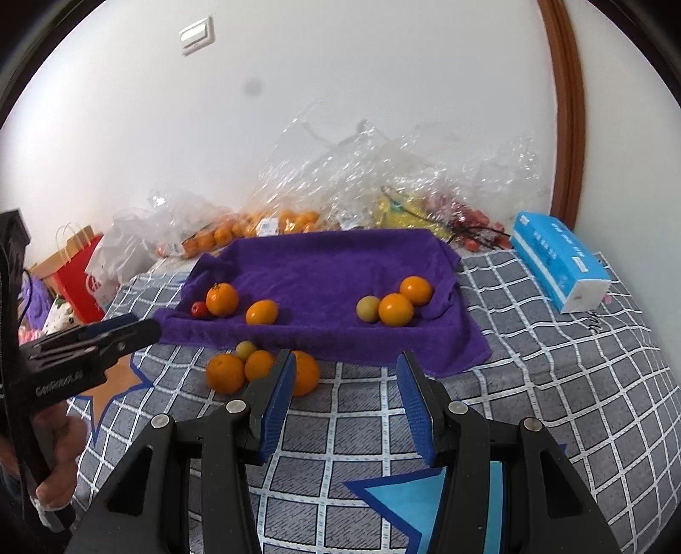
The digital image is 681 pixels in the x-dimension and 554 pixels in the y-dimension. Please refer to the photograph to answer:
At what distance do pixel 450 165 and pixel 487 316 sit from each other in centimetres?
33.6

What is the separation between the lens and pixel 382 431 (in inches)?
7.19

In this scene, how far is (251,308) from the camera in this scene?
278 mm

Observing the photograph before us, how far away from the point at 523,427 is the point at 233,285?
0.39m

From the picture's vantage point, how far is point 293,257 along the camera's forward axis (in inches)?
16.11

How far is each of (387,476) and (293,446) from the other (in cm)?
7.7

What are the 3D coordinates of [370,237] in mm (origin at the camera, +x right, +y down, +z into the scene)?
(37, -79, 385)

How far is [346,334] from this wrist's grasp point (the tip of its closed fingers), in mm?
100

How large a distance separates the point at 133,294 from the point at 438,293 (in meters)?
0.53

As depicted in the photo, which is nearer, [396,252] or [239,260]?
[396,252]

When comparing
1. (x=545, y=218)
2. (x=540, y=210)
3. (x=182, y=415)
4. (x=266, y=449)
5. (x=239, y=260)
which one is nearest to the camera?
(x=266, y=449)

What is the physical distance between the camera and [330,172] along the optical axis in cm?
44.7

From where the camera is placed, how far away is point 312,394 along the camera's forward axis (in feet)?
0.72

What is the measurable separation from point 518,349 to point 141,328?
322mm

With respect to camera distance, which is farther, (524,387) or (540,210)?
(540,210)

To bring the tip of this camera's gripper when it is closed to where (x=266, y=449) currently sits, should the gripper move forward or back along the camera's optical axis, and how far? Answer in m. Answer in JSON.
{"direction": "back", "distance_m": 0.064}

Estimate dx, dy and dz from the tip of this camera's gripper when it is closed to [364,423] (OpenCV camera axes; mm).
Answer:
(14, 70, 61)

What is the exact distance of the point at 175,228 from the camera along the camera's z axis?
394mm

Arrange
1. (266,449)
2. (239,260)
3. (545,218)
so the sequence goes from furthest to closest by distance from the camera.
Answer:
1. (239,260)
2. (545,218)
3. (266,449)

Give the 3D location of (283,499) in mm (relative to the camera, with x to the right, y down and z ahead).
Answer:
(-44, 147, 138)

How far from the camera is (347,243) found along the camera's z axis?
0.39 meters

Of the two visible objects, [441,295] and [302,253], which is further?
[302,253]

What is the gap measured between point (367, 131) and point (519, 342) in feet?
1.44

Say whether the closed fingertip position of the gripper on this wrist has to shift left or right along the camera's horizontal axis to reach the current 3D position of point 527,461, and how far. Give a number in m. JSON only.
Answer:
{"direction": "right", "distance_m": 0.049}

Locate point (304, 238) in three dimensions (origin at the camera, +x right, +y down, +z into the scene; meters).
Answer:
(-0.064, -0.083, 0.405)

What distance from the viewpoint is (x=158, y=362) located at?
25.8 cm

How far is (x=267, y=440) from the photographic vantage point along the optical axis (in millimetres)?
68
